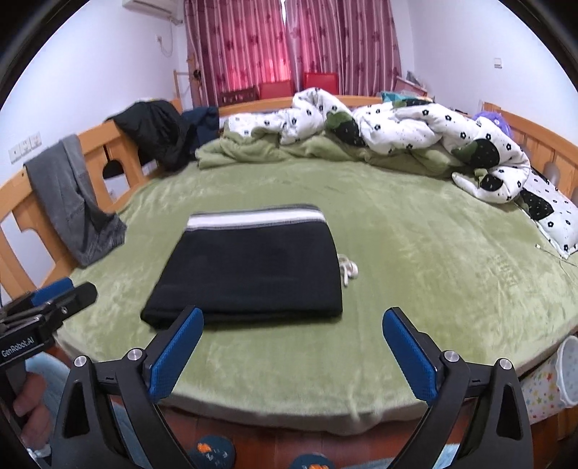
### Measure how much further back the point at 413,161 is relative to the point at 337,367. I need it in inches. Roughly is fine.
18

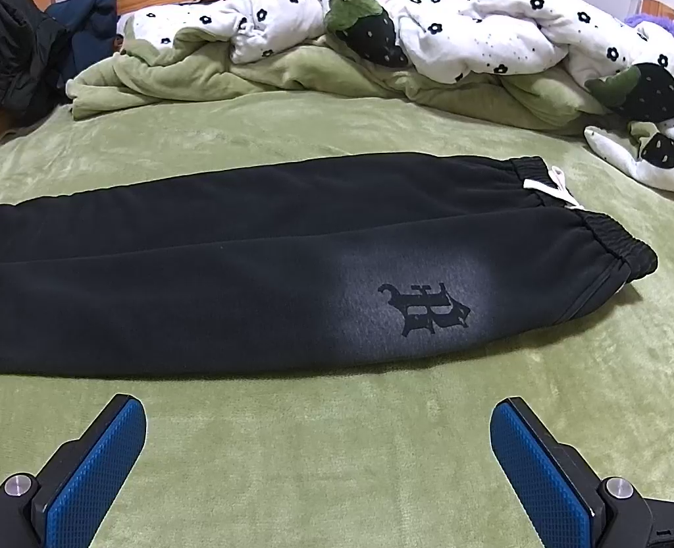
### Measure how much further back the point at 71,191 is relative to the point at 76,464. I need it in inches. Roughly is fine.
17

